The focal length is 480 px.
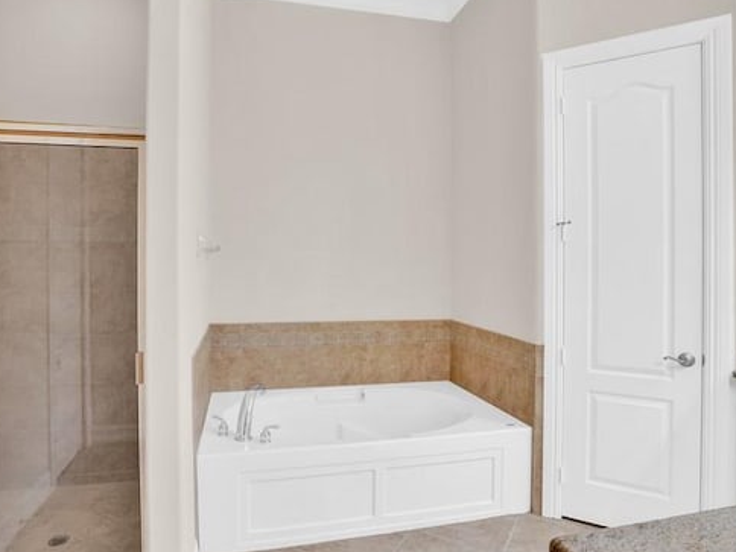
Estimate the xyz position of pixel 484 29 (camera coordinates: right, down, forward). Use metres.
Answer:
(0.74, -1.57, 3.10)

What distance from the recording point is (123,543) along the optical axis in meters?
1.98

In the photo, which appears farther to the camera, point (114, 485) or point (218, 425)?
point (218, 425)

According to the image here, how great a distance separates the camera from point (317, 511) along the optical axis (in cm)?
237

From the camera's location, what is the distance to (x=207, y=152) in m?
2.86

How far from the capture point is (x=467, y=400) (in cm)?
314

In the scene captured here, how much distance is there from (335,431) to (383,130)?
6.76 feet

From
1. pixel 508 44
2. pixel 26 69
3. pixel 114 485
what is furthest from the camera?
pixel 508 44

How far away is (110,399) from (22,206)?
0.87 metres

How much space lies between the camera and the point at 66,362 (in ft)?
6.43

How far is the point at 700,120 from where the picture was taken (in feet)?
7.66

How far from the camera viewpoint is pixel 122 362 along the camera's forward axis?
1.98m

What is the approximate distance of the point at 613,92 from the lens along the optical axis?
2.49 m

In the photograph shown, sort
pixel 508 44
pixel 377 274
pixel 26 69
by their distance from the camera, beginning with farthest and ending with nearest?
pixel 377 274 → pixel 508 44 → pixel 26 69

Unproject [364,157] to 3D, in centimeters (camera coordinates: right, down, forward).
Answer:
(-3, -83, 336)

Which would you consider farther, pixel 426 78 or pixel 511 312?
pixel 426 78

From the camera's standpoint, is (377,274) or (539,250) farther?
(377,274)

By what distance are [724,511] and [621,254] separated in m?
1.78

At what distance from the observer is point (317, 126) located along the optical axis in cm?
326

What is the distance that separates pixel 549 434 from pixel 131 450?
6.76 ft

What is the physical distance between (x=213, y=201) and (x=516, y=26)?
2082 mm

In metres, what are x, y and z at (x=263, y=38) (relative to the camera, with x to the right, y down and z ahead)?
(-0.69, -1.57, 3.15)

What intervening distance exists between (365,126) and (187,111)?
1613 mm
